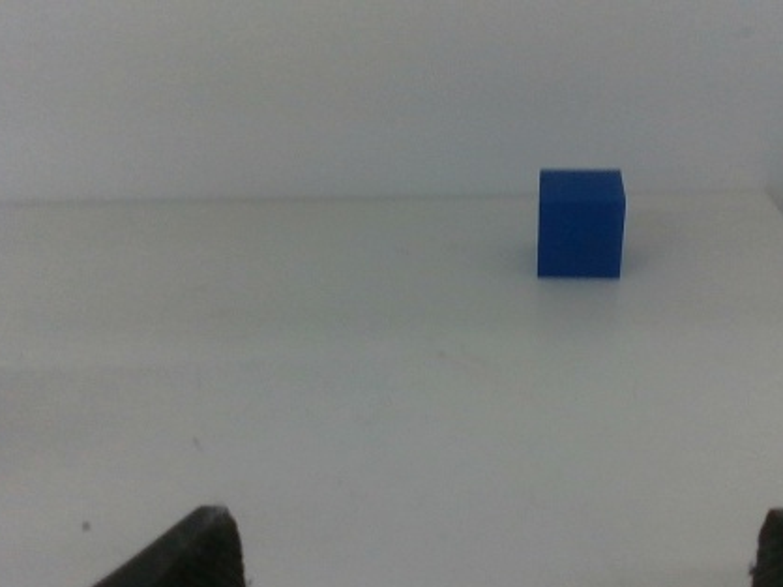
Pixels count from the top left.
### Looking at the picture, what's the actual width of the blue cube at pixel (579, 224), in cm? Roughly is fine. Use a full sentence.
Measured across, the blue cube at pixel (579, 224) comes to 5 cm.

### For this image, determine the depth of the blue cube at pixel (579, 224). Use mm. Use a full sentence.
The estimated depth of the blue cube at pixel (579, 224) from the camera is 498 mm.

